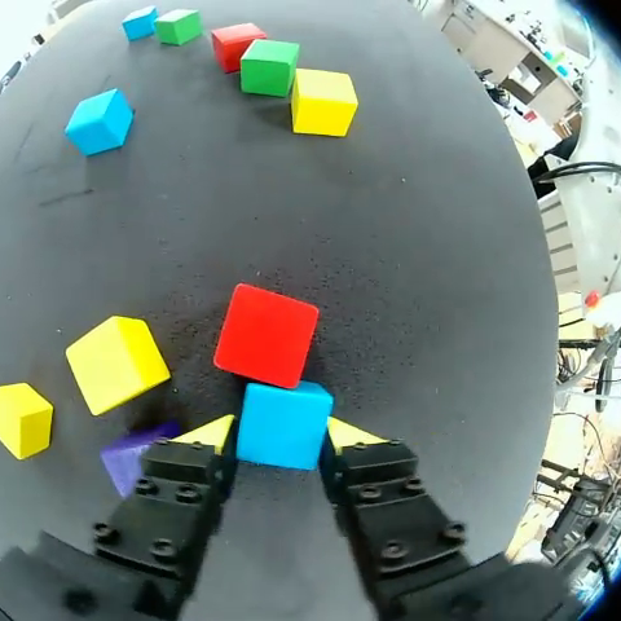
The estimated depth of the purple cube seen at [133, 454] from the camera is eight centimetres.
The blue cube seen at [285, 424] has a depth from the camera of nine centimetres.
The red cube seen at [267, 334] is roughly three centimetres across.
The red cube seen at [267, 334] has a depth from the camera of nine centimetres.
